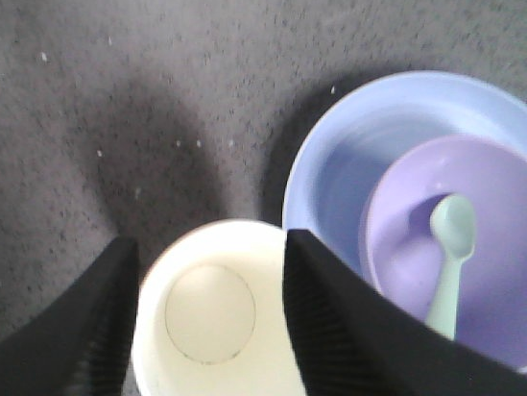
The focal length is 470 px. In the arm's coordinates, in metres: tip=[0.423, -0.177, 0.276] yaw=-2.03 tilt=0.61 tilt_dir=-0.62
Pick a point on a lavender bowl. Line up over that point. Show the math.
Lavender bowl: pixel (474, 167)
Spot straight below the gripper: (183, 258)
Gap right in the picture ≈ 0.190 m
Gap up in the picture ≈ 0.058 m
Picture right, in the arm's axes = (cos(yaw), sin(yaw)) = (cos(-2.03), sin(-2.03)) = (-0.443, -0.896)
Picture up, in the arm's axes = (-sin(yaw), cos(yaw)) = (0.896, -0.443)
Move = gap right · picture right + gap up · picture up = 0.190 · (-0.443, -0.896) + 0.058 · (0.896, -0.443) = (-0.032, -0.196) m
Goal = tip + move = (0.423, -0.177) + (-0.032, -0.196) = (0.391, -0.373) m
Length of the move = √((-0.032)² + (-0.196)²) = 0.199 m
Already lined up (within 0.02 m)? 0.199 ≥ 0.02, so no
